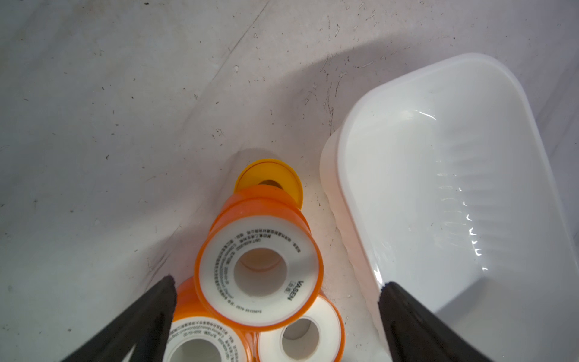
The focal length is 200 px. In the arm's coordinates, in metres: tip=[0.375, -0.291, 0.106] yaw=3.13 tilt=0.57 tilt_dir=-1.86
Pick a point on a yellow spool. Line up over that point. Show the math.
Yellow spool: at (268, 171)
Where the gripper would land: (277, 272)
Gap right in the picture: about -0.002 m
Gap up in the picture: about 0.061 m
Picture right, in the arm's axes = (cos(yaw), sin(yaw)) = (cos(3.13), sin(3.13)) = (-1.000, 0.012)
Picture up, in the arm's axes = (-sin(yaw), cos(yaw)) = (-0.012, -1.000)
Move = gap right * picture right + gap up * picture up = -0.002 * (-1.000, 0.012) + 0.061 * (-0.012, -1.000) = (0.001, -0.061) m
New position = tip + move = (0.375, -0.291) + (0.001, -0.061) = (0.376, -0.352) m
Length of the move = sqrt(0.001^2 + (-0.061)^2) = 0.061 m
Lined up to begin with (within 0.02 m)? 0.061 >= 0.02, so no
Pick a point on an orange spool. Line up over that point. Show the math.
Orange spool: at (258, 277)
Where the gripper would land: (277, 272)
Gap right in the picture: about -0.011 m
Gap up in the picture: about -0.004 m
Picture right, in the arm's axes = (cos(yaw), sin(yaw)) = (cos(3.13), sin(3.13)) = (-1.000, 0.012)
Picture up, in the arm's axes = (-sin(yaw), cos(yaw)) = (-0.012, -1.000)
Move = gap right * picture right + gap up * picture up = -0.011 * (-1.000, 0.012) + (-0.004) * (-0.012, -1.000) = (0.011, 0.004) m
New position = tip + move = (0.375, -0.291) + (0.011, 0.004) = (0.386, -0.287) m
Length of the move = sqrt(0.011^2 + 0.004^2) = 0.012 m
Lined up to begin with (within 0.02 m)? 0.012 < 0.02, so yes
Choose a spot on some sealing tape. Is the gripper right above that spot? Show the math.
Sealing tape: at (316, 342)
Where the gripper would land: (277, 272)
Gap right in the picture: about 0.038 m
Gap up in the picture: about -0.070 m
Picture right, in the arm's axes = (cos(yaw), sin(yaw)) = (cos(3.13), sin(3.13)) = (-1.000, 0.012)
Picture up, in the arm's axes = (-sin(yaw), cos(yaw)) = (-0.012, -1.000)
Move = gap right * picture right + gap up * picture up = 0.038 * (-1.000, 0.012) + (-0.070) * (-0.012, -1.000) = (-0.037, 0.070) m
New position = tip + move = (0.375, -0.291) + (-0.037, 0.070) = (0.338, -0.221) m
Length of the move = sqrt((-0.037)^2 + 0.070^2) = 0.079 m
Lined up (within 0.02 m)? 0.079 >= 0.02, so no
